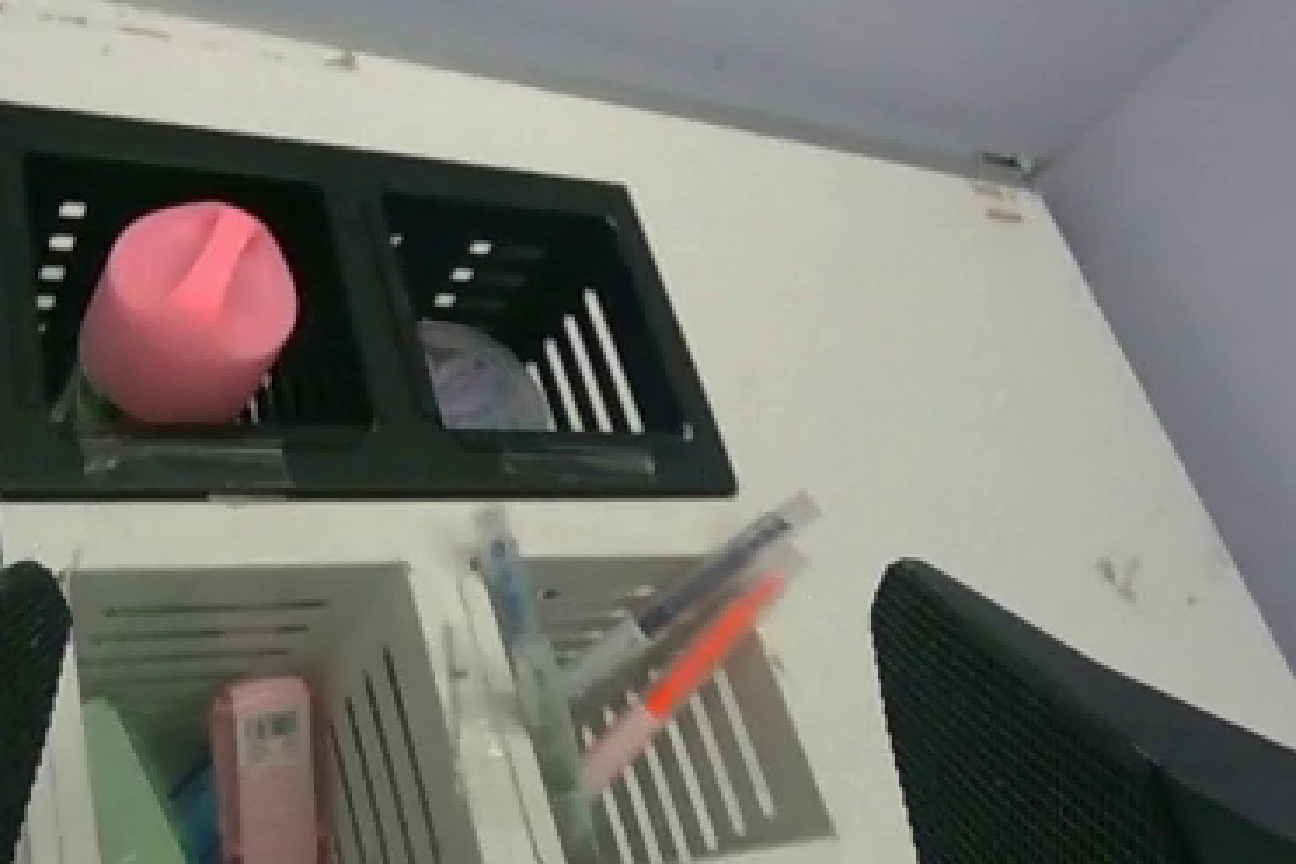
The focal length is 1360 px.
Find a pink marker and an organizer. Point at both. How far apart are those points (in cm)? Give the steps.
Pink marker: at (263, 719), depth ≈ 32.2 cm
Organizer: at (541, 259), depth ≈ 40.5 cm
Gap across the image ≈ 13.7 cm
Depth gap = 40.5 - 32.2 = 8.3 cm
Total distance = sqrt(gap across the image^2 + depth gap^2) = sqrt(13.7^2 + 8.3^2) = 16.0 cm
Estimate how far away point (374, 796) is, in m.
0.317
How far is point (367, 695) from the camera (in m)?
0.316
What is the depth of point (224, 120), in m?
0.534
